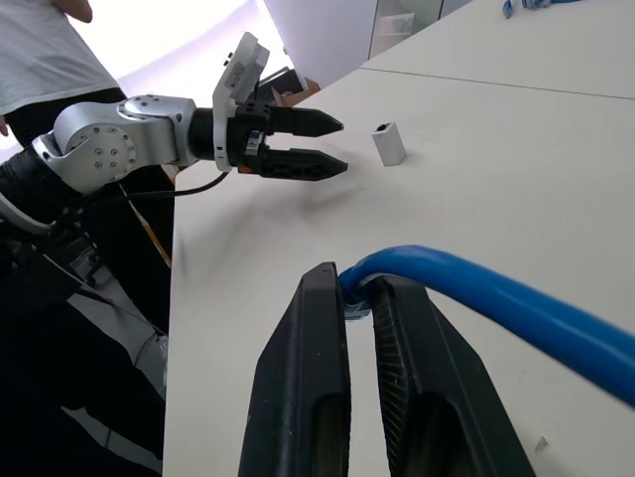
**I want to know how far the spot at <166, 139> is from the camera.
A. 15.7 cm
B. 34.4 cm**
B.

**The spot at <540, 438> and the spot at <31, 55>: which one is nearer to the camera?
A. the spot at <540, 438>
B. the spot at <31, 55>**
A.

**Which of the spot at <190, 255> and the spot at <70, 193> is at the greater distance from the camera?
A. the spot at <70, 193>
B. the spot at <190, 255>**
B.

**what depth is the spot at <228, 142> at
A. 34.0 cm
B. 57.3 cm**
A.

